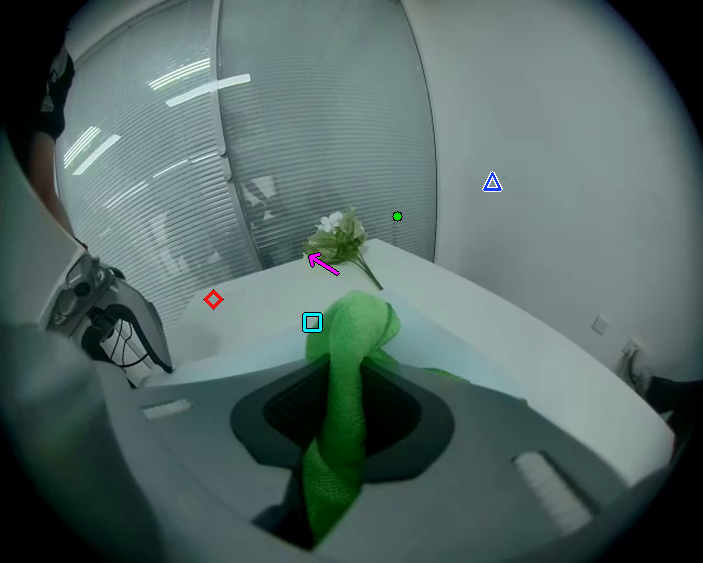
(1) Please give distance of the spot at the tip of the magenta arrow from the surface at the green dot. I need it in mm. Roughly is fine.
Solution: Estimated: 638 mm.
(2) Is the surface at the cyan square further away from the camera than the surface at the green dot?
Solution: nope
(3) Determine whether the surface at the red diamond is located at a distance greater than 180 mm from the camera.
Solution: yep
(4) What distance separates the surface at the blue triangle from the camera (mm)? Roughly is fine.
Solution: The depth is 666 mm.
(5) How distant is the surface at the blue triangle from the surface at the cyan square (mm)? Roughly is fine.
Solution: About 1104 mm apart.
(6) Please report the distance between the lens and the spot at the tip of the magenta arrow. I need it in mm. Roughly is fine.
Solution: Depth: 445 mm.
